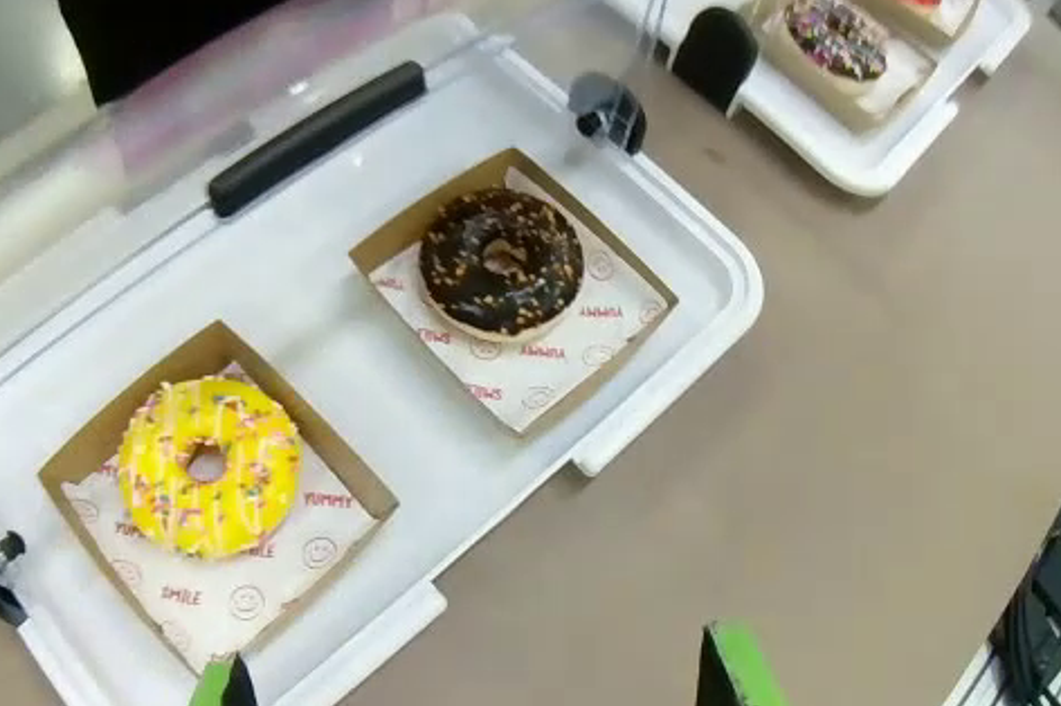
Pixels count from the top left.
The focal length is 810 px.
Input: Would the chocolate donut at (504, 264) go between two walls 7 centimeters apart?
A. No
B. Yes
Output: A
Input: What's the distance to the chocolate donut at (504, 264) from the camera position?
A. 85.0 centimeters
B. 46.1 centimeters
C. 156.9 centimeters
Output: B
